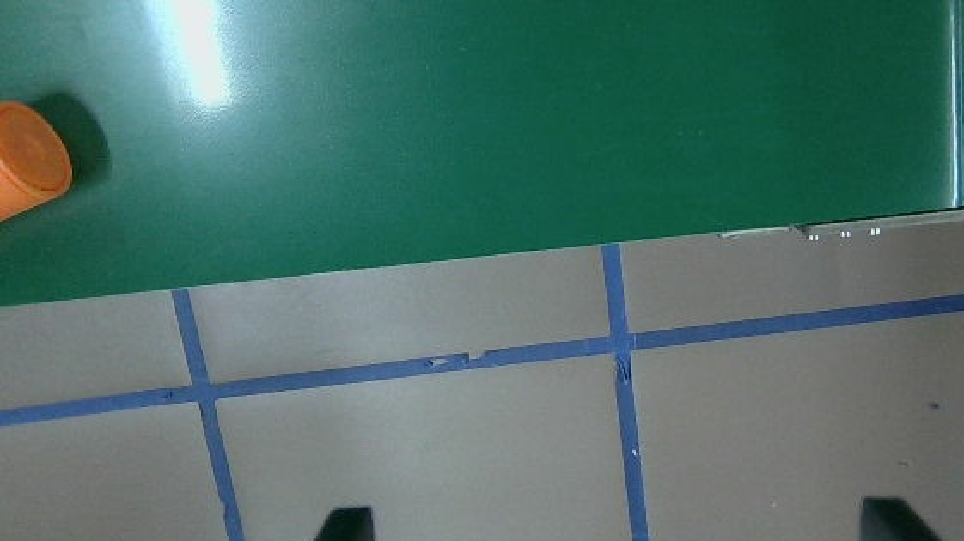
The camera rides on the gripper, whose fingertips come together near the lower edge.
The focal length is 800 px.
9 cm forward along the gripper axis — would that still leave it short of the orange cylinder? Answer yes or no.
Yes

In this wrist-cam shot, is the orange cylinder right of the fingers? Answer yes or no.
No

